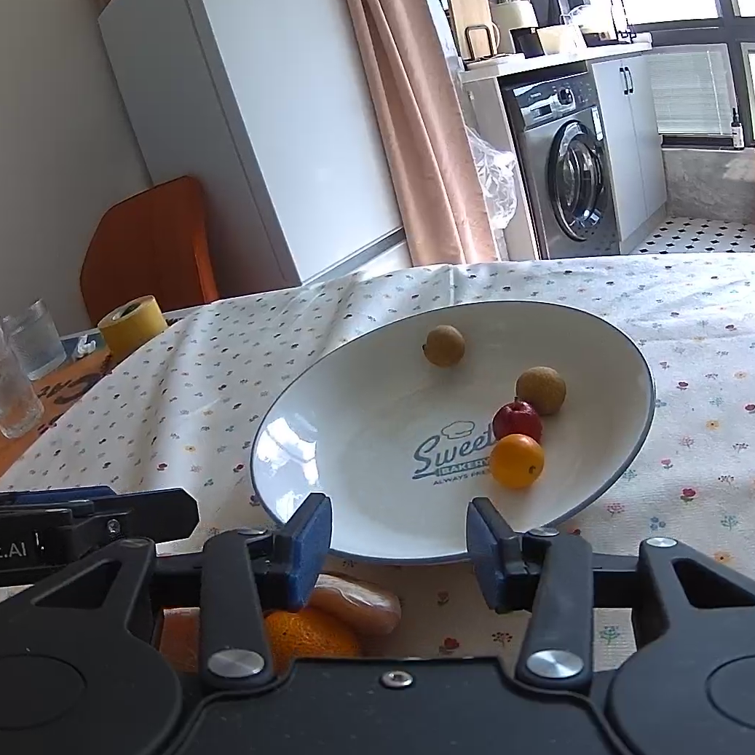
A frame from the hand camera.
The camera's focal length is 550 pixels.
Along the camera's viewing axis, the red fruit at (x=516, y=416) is 26.8 cm out.
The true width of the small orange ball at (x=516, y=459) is 2.5 cm.
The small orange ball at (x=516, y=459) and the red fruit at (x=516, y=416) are 3.5 cm apart.
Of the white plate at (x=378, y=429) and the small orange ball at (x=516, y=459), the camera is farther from the white plate.
